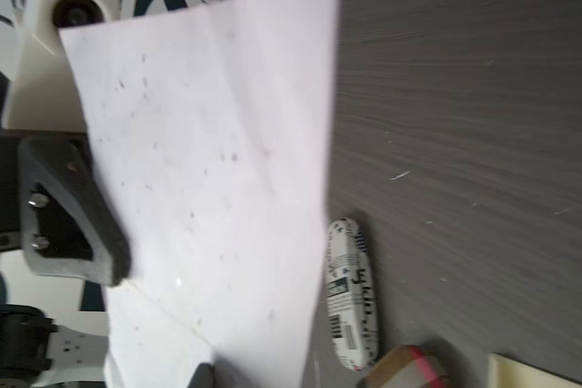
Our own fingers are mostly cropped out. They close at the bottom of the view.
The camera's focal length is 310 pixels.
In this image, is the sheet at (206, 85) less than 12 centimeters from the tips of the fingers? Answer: yes
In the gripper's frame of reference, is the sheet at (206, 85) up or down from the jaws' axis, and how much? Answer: 8.0 centimeters up
